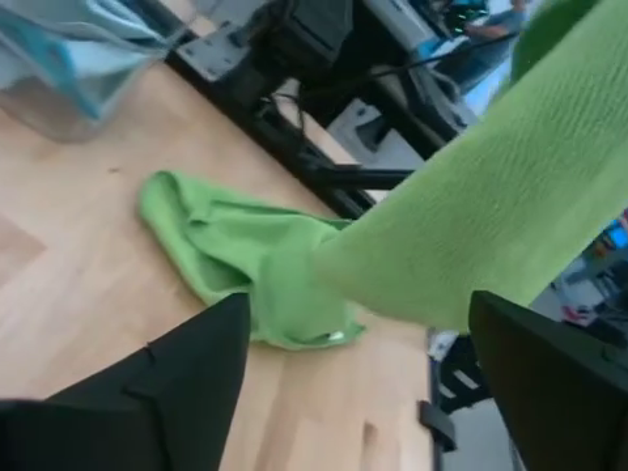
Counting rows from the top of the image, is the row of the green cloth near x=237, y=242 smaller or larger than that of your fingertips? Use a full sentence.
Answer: The row number is smaller for the green cloth near x=237, y=242.
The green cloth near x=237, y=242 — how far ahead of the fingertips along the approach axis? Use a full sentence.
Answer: In the pointing direction, the distance still to close between the jaws and the green cloth near x=237, y=242 is 23.2 centimeters.
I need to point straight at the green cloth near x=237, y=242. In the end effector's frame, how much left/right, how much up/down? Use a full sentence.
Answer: In the gripper's own frame, pointing the fingers straight at the green cloth near x=237, y=242 calls for a shift of 8.3 centimeters to the left and 6.7 centimeters down.
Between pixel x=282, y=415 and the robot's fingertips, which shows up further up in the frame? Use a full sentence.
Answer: In the frame, the robot's fingertips appear further up.
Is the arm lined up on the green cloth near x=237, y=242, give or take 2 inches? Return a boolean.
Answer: False
